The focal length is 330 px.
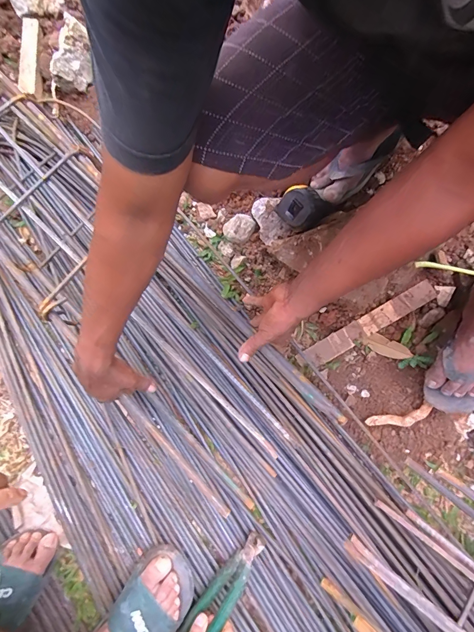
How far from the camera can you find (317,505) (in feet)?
1.837

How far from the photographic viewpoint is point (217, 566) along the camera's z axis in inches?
22.29

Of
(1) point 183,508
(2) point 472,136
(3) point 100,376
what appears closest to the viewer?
(2) point 472,136

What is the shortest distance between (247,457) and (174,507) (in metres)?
0.162

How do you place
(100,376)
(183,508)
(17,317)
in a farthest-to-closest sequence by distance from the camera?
(17,317), (183,508), (100,376)

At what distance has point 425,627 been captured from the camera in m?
0.499

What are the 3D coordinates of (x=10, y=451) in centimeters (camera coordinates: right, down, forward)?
(-43.9, 26.2, 63.9)

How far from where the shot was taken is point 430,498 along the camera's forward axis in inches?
23.43

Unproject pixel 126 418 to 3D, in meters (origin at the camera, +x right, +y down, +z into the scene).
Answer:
(-0.209, 0.194, 0.624)

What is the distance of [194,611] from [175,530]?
114 mm

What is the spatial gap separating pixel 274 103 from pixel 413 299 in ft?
1.551

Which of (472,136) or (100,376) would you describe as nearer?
(472,136)

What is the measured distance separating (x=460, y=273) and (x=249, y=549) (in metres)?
0.618

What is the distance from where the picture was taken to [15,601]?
0.530 meters

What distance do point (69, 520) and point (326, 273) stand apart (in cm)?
60.4

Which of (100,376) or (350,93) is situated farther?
(100,376)

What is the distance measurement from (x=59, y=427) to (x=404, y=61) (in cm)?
75.4

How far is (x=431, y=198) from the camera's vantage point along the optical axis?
0.295m

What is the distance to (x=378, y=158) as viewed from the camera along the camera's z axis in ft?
1.953

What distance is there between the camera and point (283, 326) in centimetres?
47.4

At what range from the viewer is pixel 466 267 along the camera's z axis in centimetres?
62.2

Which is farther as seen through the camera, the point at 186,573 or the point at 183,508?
the point at 183,508

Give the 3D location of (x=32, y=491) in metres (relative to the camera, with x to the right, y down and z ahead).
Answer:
(-0.379, 0.324, 0.611)
